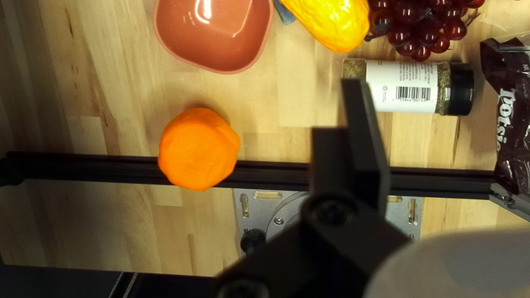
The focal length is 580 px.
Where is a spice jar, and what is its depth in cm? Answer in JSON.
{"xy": [410, 86], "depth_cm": 46.8}
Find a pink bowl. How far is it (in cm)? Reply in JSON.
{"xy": [212, 18], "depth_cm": 49.6}
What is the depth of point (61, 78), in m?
0.555
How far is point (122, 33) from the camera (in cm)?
52.5
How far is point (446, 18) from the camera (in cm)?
44.8
